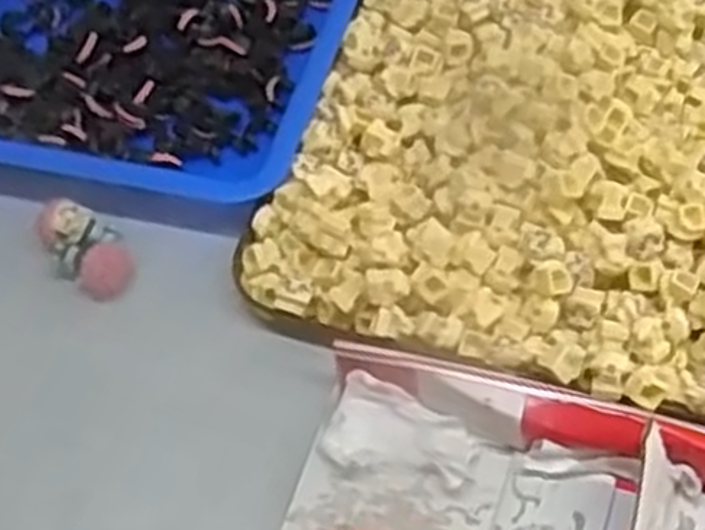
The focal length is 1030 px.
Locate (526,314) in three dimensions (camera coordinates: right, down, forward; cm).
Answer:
(6.6, 1.9, 38.6)

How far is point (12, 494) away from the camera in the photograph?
387 millimetres

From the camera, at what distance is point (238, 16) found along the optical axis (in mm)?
489

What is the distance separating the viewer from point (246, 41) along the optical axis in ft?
1.583

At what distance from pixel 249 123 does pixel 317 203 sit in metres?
0.076

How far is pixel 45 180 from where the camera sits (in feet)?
1.478

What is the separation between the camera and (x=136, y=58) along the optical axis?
0.481 metres

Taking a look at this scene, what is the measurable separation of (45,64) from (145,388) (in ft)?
0.515

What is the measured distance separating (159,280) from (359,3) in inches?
6.06

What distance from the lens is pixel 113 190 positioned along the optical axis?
44.5 cm

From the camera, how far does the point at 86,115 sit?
45.8 cm

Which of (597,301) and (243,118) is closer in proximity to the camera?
(597,301)

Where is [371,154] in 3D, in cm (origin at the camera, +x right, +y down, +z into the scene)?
(0.9, -4.6, 43.3)

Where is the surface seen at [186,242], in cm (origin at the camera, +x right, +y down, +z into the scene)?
(-6.5, -0.9, 43.3)

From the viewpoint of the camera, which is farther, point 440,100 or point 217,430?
point 440,100

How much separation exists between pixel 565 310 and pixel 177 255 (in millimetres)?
158

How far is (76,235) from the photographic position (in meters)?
0.429

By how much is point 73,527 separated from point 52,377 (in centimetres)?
6.2

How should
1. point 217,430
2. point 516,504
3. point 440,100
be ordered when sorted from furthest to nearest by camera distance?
point 440,100 → point 217,430 → point 516,504

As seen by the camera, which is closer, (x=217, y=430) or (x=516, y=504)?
(x=516, y=504)

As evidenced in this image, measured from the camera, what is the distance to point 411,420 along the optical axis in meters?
0.373

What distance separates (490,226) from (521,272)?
0.023m

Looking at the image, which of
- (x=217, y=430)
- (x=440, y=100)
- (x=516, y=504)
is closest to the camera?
(x=516, y=504)
